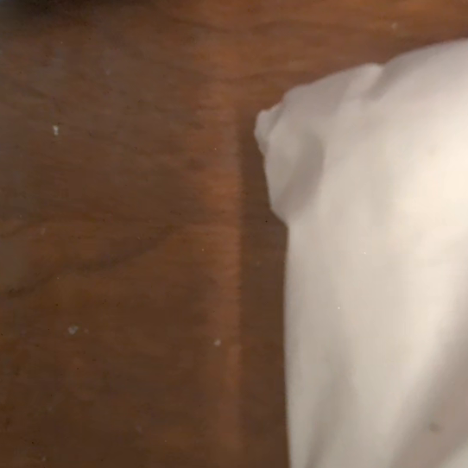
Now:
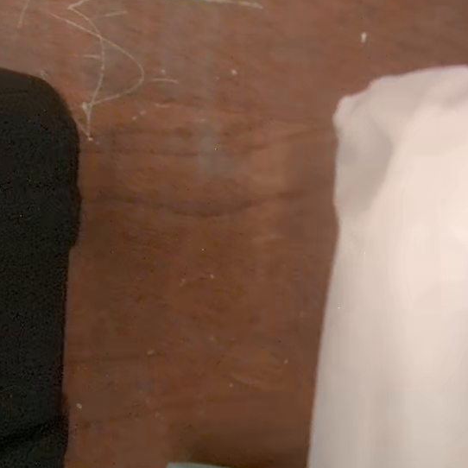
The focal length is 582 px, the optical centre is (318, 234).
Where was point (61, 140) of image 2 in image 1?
out of view
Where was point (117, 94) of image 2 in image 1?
out of view
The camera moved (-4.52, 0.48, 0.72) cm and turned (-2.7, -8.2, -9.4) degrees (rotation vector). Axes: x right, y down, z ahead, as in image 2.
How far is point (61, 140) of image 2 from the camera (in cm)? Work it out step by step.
Same point in image 1: out of view, so can't triangulate
Depth by eye ≈ 16.8 cm
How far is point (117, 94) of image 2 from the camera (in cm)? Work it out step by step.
Same point in image 1: out of view, so can't triangulate
Depth by eye ≈ 16.9 cm
